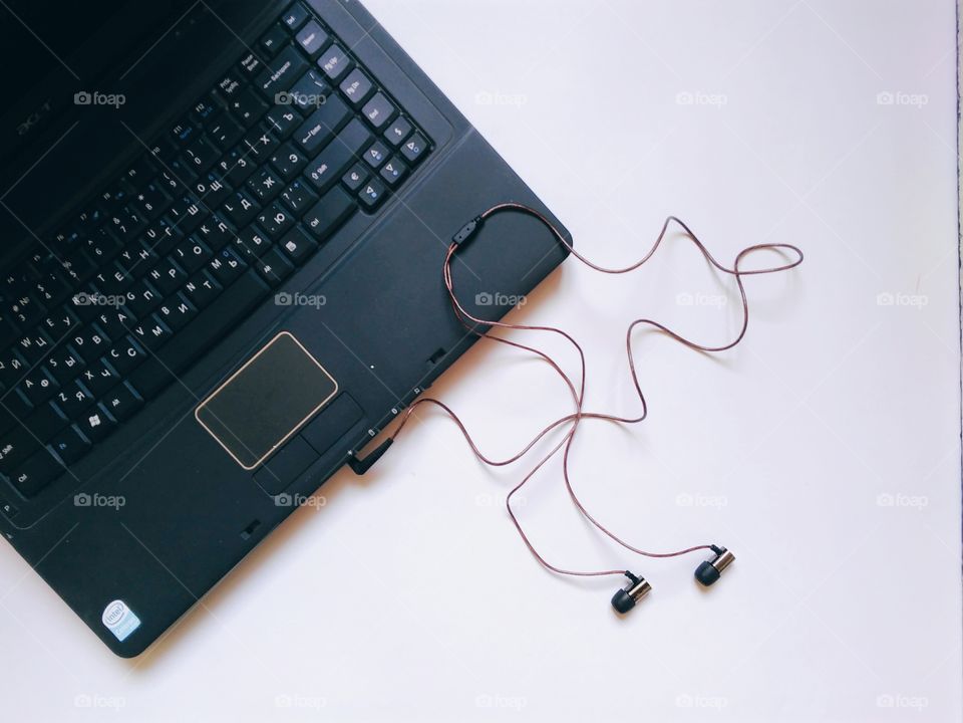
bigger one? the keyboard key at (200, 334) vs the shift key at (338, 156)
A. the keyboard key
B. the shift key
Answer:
A
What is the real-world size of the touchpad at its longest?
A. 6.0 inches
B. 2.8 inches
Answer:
B
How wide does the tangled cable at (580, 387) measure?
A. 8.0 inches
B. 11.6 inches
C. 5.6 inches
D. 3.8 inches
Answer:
A
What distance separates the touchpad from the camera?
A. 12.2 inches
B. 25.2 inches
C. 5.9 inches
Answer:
B
